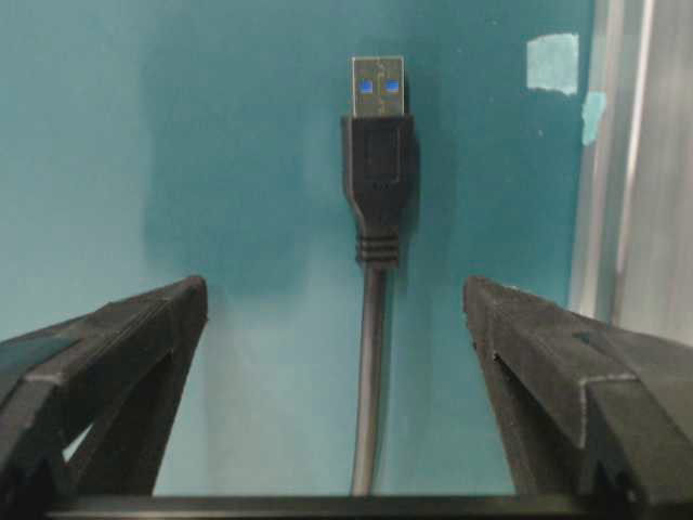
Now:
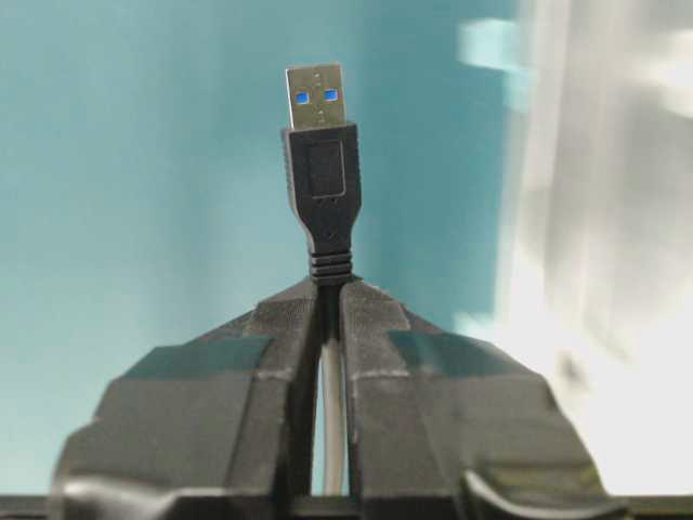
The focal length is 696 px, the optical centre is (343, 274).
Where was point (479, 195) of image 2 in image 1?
[543, 255]
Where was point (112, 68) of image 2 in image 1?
[86, 92]
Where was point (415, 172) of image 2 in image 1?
[464, 225]
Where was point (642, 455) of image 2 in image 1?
out of view
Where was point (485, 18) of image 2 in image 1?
[563, 36]
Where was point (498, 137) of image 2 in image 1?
[572, 184]
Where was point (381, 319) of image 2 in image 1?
on the gripper
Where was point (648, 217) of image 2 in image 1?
out of view
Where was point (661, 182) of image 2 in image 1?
out of view
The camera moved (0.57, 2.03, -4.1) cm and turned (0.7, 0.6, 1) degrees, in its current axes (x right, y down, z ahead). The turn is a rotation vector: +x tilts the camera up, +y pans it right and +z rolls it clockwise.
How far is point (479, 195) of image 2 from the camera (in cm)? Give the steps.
Match in image 1: (543, 255)
Lens distortion: small
Without the rotation = (543, 255) rotated by (-0.7, -0.6, -1) degrees = (535, 260)
Shift in y = 260 - 195 = 65 px
Pixels from centre = 260 - 274 = -14 px
Depth = (focal length * move down - pixels from centre * move ahead) / shift = (696 * 2.03 - (-14) * (-4.1)) / 65 = (1412.88 - 57.4) / 65 = 1355.48 / 65 = 20.9 cm
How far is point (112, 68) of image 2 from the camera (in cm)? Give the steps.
Match in image 1: (86, 92)
Lens distortion: small
Without the rotation = (86, 92) rotated by (-0.7, -0.6, -1) degrees = (75, 105)
Shift in x = 75 - 112 = -37 px
Pixels from centre = 75 - 343 = -268 px
Depth = (focal length * move right - pixels from centre * move ahead) / shift = (696 * 0.57 - (-268) * (-4.1)) / (-37) = (396.72 - 1098.8) / (-37) = -702.08 / (-37) = 19.0 cm
